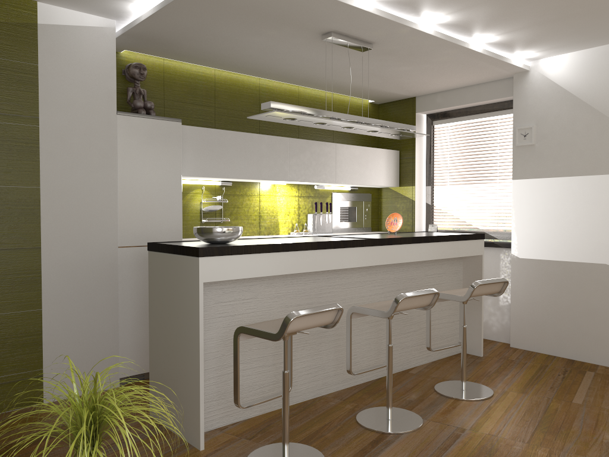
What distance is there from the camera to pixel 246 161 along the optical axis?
488 cm

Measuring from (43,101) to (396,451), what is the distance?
3190 mm

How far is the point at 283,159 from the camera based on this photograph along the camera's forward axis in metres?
5.17

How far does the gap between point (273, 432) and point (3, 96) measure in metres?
2.76

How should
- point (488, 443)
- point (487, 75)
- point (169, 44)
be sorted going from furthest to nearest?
point (487, 75)
point (169, 44)
point (488, 443)

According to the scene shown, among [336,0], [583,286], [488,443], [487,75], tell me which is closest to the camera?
[488,443]

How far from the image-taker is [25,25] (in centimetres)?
352

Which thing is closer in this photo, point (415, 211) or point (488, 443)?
point (488, 443)

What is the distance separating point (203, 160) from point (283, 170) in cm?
89

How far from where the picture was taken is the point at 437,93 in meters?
5.92

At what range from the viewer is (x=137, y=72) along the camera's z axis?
4.31 meters

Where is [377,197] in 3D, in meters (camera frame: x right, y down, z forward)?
(0.92, -0.39, 6.58)

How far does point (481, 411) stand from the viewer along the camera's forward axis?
3518 millimetres

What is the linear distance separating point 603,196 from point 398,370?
2.31m

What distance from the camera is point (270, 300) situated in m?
3.49

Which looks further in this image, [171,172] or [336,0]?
[171,172]

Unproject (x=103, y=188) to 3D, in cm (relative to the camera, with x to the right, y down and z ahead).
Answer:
(-148, -29, 389)

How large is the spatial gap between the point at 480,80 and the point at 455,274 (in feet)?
6.61

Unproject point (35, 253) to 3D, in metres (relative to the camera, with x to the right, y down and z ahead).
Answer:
(-1.83, 0.17, 3.60)

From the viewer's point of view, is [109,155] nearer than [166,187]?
Yes

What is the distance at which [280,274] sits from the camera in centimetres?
328

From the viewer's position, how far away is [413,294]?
3.11m

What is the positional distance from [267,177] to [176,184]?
3.39 ft
